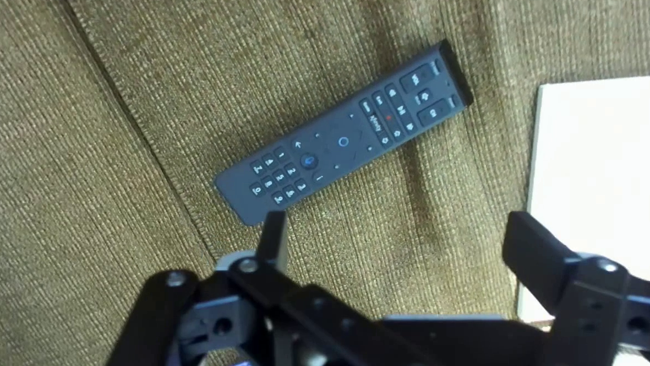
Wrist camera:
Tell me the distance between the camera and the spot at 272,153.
0.270 m from the camera.
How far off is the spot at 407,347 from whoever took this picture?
I'd estimate 0.075 m.
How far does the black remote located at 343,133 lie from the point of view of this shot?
The black remote located at 343,133 sits about 0.266 m away.
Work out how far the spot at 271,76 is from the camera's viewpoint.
0.272 m from the camera.
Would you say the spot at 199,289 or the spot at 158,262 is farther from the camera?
I think the spot at 158,262.
